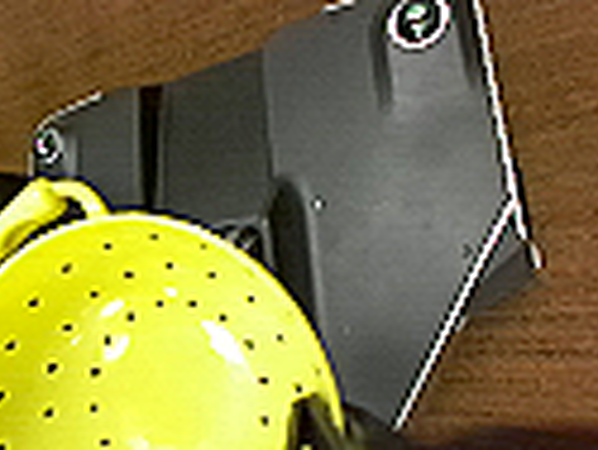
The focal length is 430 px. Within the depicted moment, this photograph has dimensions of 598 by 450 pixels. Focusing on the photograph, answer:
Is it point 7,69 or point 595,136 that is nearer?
point 595,136

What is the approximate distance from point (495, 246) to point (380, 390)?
16.6 cm

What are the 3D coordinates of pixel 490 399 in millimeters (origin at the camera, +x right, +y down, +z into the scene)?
(278, 257, 664)

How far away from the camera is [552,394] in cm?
63.0

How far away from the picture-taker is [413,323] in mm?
407

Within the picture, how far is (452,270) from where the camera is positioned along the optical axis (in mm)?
402

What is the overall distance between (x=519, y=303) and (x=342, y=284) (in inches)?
13.33

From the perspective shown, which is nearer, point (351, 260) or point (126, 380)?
point (126, 380)

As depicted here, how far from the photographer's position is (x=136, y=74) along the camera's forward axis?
860 millimetres

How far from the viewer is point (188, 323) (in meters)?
0.14

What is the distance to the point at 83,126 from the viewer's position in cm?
62.3

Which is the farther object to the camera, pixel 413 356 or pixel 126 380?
pixel 413 356

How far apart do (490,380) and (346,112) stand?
0.46 m

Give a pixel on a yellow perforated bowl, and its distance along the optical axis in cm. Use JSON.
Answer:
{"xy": [136, 342], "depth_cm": 14.3}

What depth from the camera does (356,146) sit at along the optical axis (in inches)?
17.83

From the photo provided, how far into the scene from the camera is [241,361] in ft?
0.47

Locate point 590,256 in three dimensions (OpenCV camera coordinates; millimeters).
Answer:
(385, 42, 614)

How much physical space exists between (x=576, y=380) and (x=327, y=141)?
477 mm
